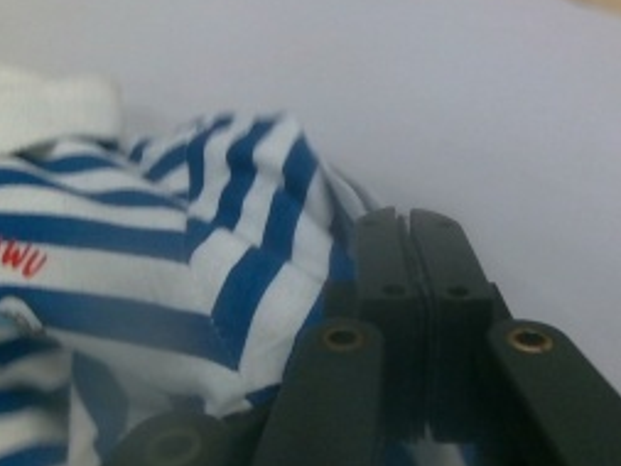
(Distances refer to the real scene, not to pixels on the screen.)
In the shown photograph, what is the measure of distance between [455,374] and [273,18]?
0.851 feet

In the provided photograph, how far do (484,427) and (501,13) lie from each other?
0.932ft

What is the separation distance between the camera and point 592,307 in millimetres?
181

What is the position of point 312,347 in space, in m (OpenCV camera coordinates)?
(0.000, 0.015, 0.070)

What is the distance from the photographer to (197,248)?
0.128 meters

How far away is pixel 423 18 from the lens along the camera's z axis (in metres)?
0.294

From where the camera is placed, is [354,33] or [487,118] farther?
[354,33]

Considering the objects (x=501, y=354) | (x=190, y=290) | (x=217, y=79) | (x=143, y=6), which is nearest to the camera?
(x=501, y=354)

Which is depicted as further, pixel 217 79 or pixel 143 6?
pixel 143 6

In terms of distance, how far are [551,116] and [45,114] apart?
210 millimetres

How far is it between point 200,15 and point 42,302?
0.722 ft

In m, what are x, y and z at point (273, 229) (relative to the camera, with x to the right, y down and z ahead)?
(-0.009, -0.001, 0.137)

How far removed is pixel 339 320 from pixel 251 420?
1.9 centimetres

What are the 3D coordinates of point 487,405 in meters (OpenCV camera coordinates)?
(0.025, 0.024, 0.073)

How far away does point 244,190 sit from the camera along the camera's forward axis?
152mm

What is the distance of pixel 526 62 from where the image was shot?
0.268 metres

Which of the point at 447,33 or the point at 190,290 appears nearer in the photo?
the point at 190,290

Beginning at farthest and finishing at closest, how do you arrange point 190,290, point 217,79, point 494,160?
point 217,79, point 494,160, point 190,290

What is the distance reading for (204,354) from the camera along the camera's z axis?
0.114 meters

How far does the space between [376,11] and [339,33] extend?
3.2 centimetres

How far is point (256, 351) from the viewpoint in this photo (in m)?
0.110

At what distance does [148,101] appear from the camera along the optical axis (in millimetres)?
253

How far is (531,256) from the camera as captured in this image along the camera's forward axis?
19.5cm
